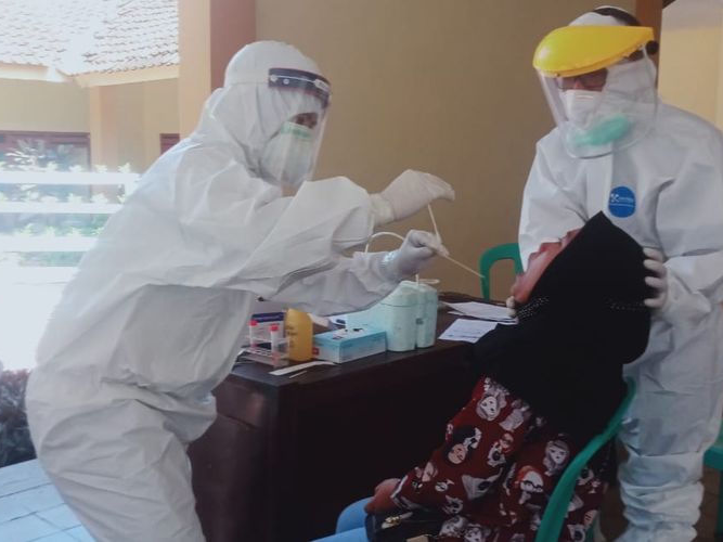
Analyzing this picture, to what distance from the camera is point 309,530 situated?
6.21ft

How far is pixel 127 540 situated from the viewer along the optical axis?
1362 millimetres

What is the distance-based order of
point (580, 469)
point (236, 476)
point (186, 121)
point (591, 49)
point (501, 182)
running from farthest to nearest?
point (501, 182)
point (186, 121)
point (236, 476)
point (591, 49)
point (580, 469)

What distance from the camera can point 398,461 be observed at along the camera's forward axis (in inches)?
84.6

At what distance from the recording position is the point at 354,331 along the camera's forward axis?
209 cm

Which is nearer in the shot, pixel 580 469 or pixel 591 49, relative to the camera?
pixel 580 469

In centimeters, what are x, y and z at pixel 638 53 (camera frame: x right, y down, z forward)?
(57, -45, 155)

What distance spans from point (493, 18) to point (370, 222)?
253 cm

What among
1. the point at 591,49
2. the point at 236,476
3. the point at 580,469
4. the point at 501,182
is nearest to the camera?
the point at 580,469

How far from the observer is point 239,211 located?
129 centimetres

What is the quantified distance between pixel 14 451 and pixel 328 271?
206 cm

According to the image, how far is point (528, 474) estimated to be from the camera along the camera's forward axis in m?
1.25

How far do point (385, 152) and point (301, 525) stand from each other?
5.61 feet

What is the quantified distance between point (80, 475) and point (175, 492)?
0.56ft

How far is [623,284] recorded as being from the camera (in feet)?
4.18

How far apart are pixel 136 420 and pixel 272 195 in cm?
47

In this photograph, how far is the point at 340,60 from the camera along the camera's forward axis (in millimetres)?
2957

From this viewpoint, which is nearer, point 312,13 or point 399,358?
point 399,358

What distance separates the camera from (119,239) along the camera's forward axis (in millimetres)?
1410

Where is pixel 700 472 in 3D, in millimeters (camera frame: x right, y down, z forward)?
(753, 446, 1678)

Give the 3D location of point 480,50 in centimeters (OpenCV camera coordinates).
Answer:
(55, -102, 350)

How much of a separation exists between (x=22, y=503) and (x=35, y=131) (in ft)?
19.6

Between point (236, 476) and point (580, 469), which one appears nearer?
point (580, 469)
